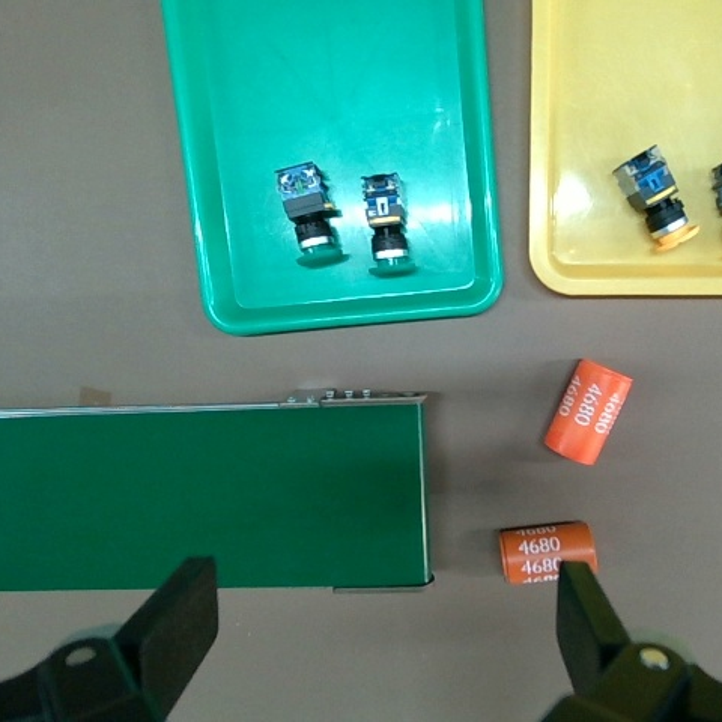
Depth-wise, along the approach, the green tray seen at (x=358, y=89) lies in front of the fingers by 351 millimetres.
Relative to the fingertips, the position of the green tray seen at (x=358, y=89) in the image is higher.
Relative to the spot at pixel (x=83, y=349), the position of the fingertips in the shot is lower.
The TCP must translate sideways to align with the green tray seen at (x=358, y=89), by 46 millimetres to the left.
